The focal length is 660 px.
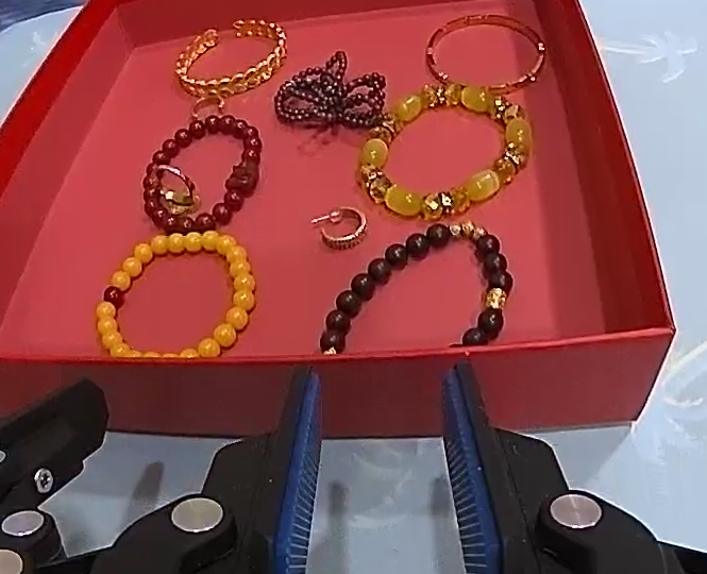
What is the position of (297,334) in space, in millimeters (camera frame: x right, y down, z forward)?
(-19, 16, 220)

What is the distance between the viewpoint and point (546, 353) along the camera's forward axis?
0.15 m

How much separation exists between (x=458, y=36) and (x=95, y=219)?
19.2 centimetres

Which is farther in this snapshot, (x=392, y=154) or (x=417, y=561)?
(x=392, y=154)

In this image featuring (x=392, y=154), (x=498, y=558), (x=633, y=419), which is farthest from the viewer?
(x=392, y=154)

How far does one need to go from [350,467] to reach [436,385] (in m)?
0.05

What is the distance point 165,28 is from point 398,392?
0.28 meters

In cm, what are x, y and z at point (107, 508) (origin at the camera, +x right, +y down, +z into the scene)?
(-7.9, 7.3, 19.5)

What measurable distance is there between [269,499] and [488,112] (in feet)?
0.71

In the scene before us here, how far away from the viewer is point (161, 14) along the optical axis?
13.32 inches

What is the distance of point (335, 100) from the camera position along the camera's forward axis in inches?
10.81

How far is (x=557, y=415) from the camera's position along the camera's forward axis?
0.17 metres

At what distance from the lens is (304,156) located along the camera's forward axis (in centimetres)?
27.2

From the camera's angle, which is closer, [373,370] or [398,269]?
[373,370]

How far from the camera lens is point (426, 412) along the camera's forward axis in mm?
175

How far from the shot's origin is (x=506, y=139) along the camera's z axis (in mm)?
249

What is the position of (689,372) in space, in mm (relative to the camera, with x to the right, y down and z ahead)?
(102, 28, 183)

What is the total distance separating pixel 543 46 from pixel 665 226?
0.11m

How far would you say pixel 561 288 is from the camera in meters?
0.21

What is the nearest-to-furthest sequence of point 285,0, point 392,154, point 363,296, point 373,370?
point 373,370, point 363,296, point 392,154, point 285,0

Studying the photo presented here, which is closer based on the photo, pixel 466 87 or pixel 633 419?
pixel 633 419

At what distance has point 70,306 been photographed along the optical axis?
0.25 m

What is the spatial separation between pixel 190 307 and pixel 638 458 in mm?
159
